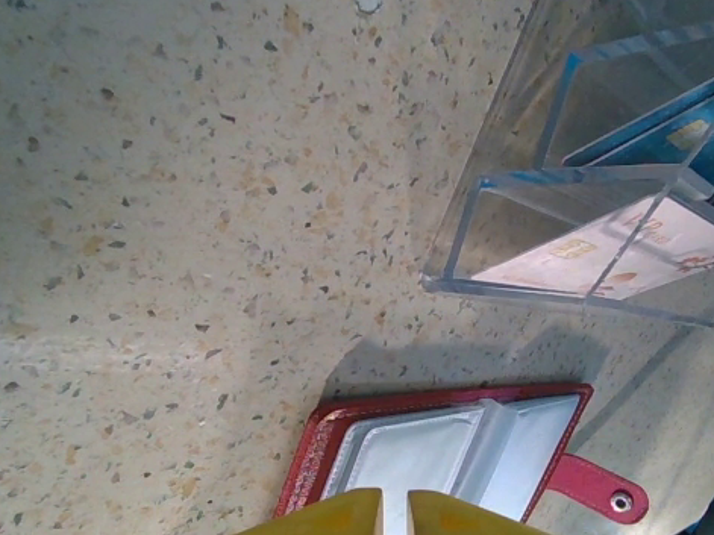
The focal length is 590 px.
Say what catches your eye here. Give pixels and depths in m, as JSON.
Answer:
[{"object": "card holder", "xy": [455, 449], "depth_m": 0.198}]

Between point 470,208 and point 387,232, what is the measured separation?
1.15 inches

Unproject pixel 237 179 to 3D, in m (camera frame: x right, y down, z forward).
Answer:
(-0.023, -0.017, 0.118)

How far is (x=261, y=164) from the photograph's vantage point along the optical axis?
12.0cm

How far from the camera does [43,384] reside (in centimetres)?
11.1

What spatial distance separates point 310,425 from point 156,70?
0.092 metres

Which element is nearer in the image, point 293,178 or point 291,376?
point 293,178

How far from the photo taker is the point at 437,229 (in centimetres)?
15.9

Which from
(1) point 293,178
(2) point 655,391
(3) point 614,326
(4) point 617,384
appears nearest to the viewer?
(1) point 293,178

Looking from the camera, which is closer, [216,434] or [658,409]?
[216,434]

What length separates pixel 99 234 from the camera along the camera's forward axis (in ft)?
0.349

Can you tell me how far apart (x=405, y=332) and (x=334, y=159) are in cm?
6.0

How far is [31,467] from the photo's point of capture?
116 millimetres

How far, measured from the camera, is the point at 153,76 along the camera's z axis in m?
0.102

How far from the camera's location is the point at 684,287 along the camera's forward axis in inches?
11.38

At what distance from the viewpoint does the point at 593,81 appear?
14.5 centimetres

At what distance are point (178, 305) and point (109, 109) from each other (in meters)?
0.040

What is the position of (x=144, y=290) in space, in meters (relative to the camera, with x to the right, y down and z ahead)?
(-0.041, 0.005, 0.116)
